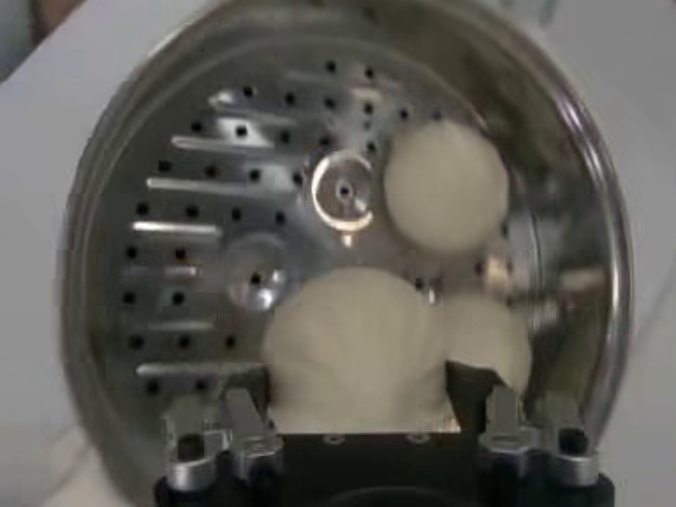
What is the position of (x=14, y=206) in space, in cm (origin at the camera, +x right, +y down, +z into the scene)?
(-23.4, -3.4, 41.6)

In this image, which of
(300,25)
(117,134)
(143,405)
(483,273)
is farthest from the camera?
(483,273)

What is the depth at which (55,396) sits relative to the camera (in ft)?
1.379

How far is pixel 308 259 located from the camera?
1.103 feet

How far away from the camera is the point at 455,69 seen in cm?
34.7

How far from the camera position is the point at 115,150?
26.5cm

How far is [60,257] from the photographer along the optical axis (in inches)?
8.97

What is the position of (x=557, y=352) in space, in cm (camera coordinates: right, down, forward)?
(13.2, 6.0, 35.0)

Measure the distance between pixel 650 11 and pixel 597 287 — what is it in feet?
1.523

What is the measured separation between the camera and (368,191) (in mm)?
350

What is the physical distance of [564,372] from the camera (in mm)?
340

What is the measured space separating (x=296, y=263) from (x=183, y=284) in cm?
6.4

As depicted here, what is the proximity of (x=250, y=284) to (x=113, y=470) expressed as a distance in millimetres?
118

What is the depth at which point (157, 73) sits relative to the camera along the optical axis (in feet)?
0.806

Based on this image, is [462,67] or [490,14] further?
[462,67]

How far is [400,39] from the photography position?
1.106 feet

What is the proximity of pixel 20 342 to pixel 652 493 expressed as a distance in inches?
20.95

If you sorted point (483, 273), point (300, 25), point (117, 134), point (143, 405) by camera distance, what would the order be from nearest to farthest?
point (117, 134), point (143, 405), point (300, 25), point (483, 273)

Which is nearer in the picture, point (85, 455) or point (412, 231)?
point (85, 455)

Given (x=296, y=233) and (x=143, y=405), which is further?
(x=296, y=233)

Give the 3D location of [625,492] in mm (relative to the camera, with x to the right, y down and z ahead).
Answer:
(261, 216, 526)

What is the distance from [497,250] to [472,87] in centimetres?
10.6

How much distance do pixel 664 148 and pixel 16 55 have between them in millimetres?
916
